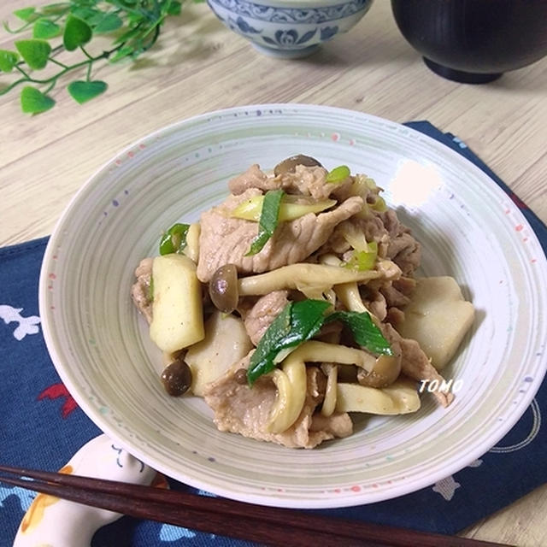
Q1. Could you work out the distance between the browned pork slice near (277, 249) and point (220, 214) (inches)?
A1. 1.3 inches

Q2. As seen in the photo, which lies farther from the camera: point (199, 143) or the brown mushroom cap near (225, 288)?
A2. point (199, 143)

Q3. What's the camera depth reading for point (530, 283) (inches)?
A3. 15.4 inches

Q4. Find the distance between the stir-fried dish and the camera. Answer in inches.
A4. 14.4 inches

